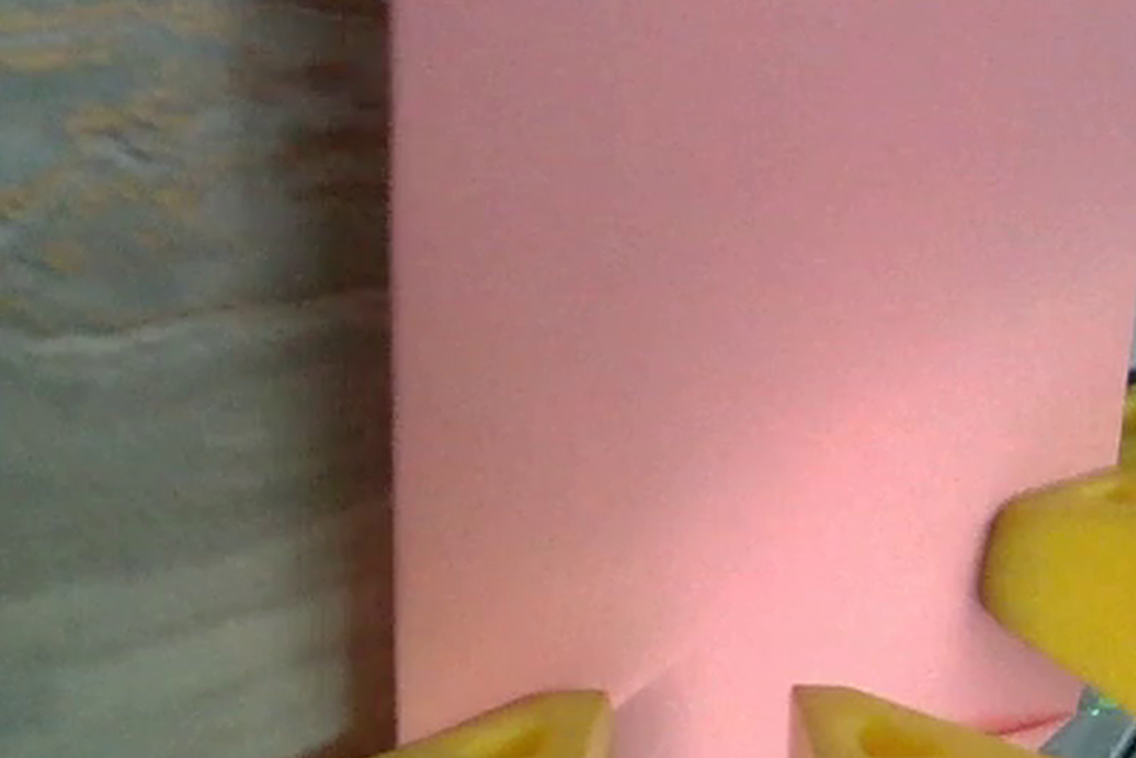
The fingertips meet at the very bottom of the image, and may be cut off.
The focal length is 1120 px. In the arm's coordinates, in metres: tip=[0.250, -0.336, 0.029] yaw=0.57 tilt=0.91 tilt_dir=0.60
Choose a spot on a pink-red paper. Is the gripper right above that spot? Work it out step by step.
Pink-red paper: at (775, 141)
Going straight down, the gripper lands at: (628, 710)
Offset right in the picture ≈ 0.018 m
Offset up in the picture ≈ 0.047 m
Picture right, in the arm's axes = (cos(yaw), sin(yaw)) = (cos(0.57), sin(0.57)) = (0.842, 0.540)
Picture up, in the arm's axes = (-sin(yaw), cos(yaw)) = (-0.540, 0.842)
Move = offset right × picture right + offset up × picture up = 0.018 × (0.842, 0.540) + 0.047 × (-0.540, 0.842) = (-0.010, 0.049) m
Goal = tip + move = (0.250, -0.336) + (-0.010, 0.049) = (0.240, -0.287) m
Distance to move = √((-0.010)² + 0.049²) = 0.050 m
Lined up (within 0.02 m)? 0.050 ≥ 0.02, so no
